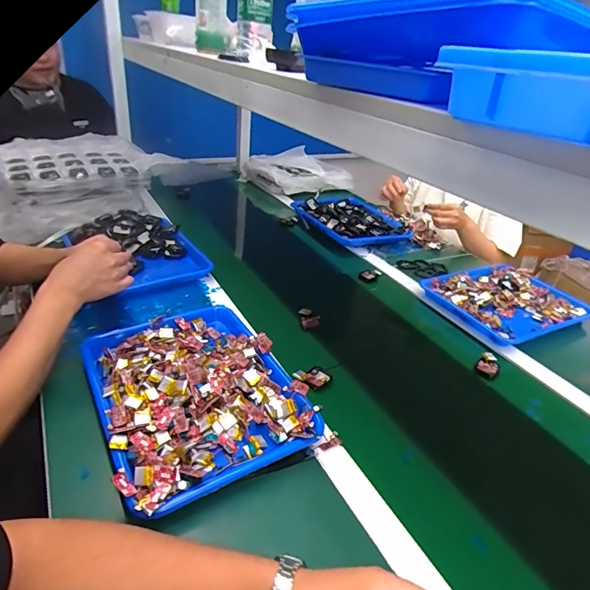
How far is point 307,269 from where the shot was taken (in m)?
1.26

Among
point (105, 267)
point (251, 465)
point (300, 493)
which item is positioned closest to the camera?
point (251, 465)

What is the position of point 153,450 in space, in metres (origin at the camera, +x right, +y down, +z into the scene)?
(-0.161, 0.178, 0.472)

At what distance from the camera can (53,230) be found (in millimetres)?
944

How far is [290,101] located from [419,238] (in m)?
0.74

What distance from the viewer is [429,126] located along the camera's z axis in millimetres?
334

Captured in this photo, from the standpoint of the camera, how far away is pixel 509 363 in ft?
2.35

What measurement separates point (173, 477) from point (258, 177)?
3.964ft

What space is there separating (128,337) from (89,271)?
0.12 metres

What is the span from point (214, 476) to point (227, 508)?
0.176 ft

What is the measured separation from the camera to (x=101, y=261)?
24.18 inches

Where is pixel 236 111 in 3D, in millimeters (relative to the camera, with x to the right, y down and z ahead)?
(-170, -539, 1214)

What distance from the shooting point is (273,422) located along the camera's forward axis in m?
0.54

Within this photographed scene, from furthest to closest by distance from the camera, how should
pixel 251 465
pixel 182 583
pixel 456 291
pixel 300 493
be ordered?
pixel 456 291 > pixel 300 493 > pixel 251 465 > pixel 182 583

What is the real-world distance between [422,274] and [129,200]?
0.74 meters

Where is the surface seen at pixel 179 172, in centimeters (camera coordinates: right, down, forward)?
(-33.4, -35.3, 119.3)

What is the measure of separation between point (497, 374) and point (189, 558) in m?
0.56

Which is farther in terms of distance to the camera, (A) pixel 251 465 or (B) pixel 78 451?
(B) pixel 78 451

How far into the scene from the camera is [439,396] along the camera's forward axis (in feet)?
2.39

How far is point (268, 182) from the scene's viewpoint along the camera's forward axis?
1452 millimetres

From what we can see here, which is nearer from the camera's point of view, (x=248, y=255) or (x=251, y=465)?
(x=251, y=465)

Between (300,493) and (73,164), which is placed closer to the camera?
(300,493)

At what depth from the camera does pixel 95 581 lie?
0.34 m
